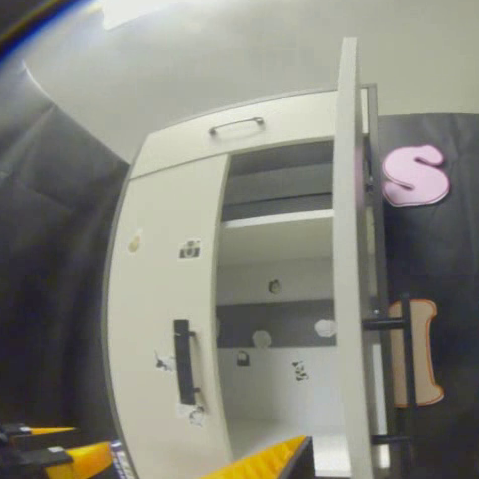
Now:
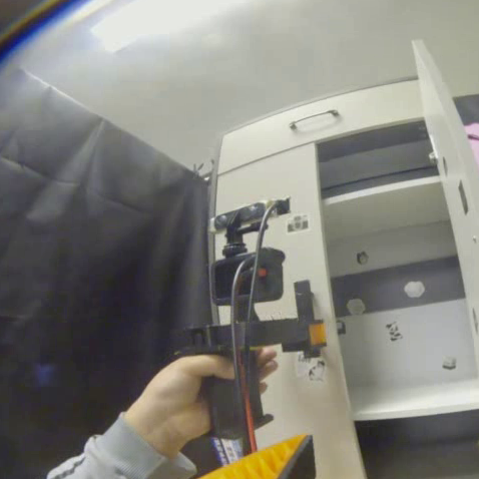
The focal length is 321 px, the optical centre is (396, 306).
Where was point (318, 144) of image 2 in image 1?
[233, 156]
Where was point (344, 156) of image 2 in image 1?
[265, 171]
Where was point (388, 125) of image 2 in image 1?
[314, 141]
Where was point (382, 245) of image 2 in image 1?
[298, 274]
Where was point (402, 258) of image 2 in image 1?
[317, 291]
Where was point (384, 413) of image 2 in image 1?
hidden
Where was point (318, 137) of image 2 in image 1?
[235, 148]
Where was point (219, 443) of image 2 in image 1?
[117, 466]
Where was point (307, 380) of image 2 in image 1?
[185, 427]
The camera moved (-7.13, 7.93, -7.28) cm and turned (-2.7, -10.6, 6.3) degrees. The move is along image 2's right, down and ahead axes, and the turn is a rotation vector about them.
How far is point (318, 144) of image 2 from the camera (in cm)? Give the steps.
In image 1: (233, 156)
Lens distortion: too large to triangulate
Depth: about 56.3 cm
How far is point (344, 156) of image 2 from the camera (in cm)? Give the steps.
In image 1: (265, 171)
Lens distortion: too large to triangulate
Depth: about 63.9 cm
